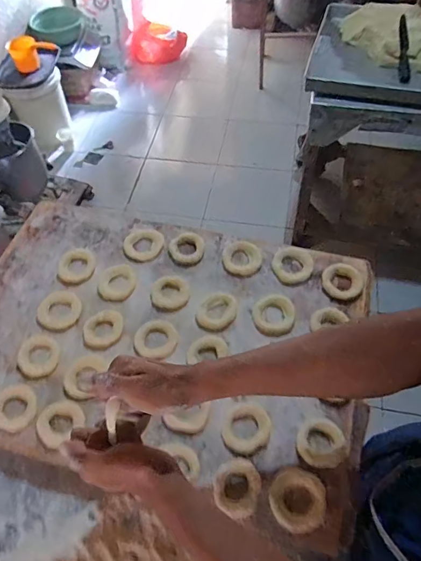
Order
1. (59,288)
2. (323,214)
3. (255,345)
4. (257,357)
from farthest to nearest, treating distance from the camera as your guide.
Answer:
(323,214), (59,288), (255,345), (257,357)

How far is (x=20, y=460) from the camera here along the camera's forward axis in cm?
56.0

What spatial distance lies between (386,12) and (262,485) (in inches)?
64.39

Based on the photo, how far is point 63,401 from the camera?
56.6 cm

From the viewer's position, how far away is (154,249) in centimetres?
71.4

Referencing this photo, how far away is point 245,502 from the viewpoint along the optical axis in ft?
1.627

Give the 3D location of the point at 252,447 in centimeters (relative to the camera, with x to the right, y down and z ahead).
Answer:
(5.2, 21.2, 52.8)

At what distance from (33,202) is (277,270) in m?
1.525

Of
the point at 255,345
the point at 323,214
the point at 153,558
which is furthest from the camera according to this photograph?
the point at 323,214

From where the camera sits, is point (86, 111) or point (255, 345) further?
point (86, 111)

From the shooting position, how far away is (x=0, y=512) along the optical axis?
524 millimetres

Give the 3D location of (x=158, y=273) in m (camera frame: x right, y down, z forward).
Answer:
(-0.086, -0.010, 0.688)

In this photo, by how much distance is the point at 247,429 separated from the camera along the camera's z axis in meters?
0.546

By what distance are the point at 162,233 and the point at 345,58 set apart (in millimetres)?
1159

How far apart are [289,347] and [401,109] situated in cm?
117.4

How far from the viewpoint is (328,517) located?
490 mm

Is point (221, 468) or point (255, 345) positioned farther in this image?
point (255, 345)

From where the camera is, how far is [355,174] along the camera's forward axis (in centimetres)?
196.1

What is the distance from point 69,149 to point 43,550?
2.170 m

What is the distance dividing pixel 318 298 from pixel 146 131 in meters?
2.154

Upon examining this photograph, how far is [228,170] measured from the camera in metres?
2.211

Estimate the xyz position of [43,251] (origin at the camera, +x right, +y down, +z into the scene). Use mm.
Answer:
(-287, -48, 709)

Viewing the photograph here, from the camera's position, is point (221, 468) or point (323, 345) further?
point (221, 468)
